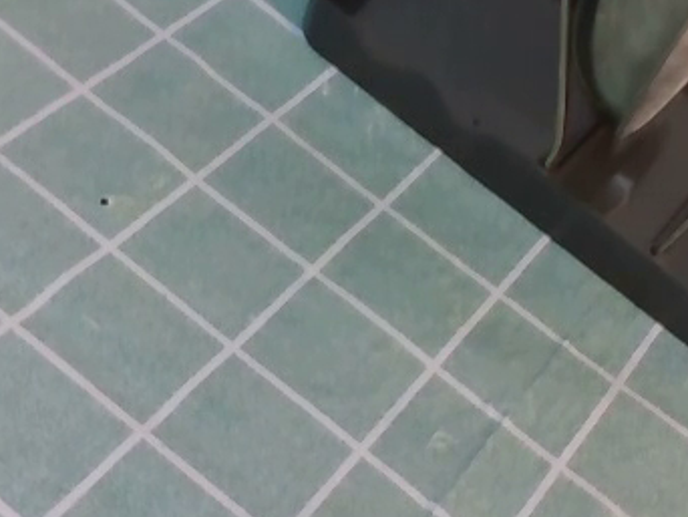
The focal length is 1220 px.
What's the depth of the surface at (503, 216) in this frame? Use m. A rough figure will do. Close to 0.41 m.
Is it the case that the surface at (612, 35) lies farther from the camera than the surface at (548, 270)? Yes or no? no
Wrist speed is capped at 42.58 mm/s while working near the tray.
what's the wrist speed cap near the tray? The wrist speed cap is 42.58 mm/s.
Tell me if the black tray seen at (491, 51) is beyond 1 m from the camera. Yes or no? no
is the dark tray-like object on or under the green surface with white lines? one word On
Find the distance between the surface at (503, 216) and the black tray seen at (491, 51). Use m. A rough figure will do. 0.08 m or so.
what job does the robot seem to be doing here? It may be picking or placing something at the dark tray, but the photo doesn't make the task clear.
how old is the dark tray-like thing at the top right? Can't tell from the photo.
